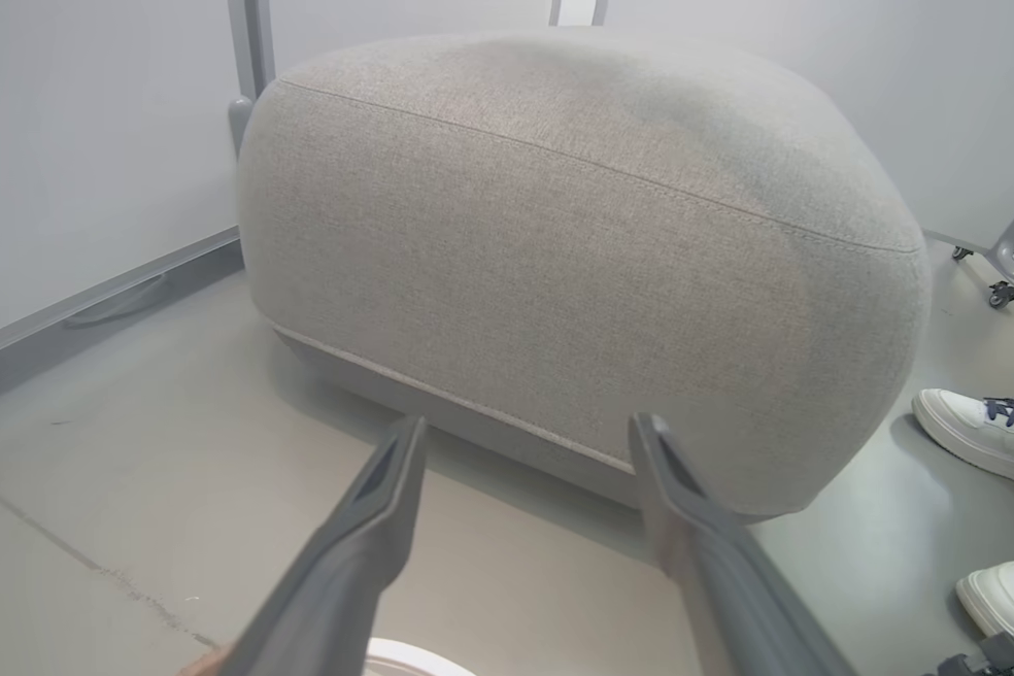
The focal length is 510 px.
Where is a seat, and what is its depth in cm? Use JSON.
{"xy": [577, 248], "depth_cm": 32.2}
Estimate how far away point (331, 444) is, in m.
0.512
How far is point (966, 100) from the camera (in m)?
1.006
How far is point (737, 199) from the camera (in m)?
0.301
